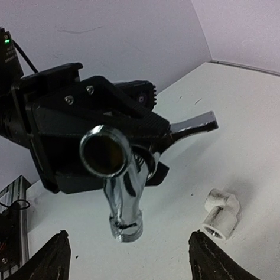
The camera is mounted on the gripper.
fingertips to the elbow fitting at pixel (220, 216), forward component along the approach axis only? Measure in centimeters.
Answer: 9.1 centimeters.
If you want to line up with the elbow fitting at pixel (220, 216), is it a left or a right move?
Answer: Right.
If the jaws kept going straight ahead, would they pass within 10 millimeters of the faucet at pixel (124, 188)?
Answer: No.
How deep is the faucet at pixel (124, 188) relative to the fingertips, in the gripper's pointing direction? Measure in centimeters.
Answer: 0.6 centimeters.
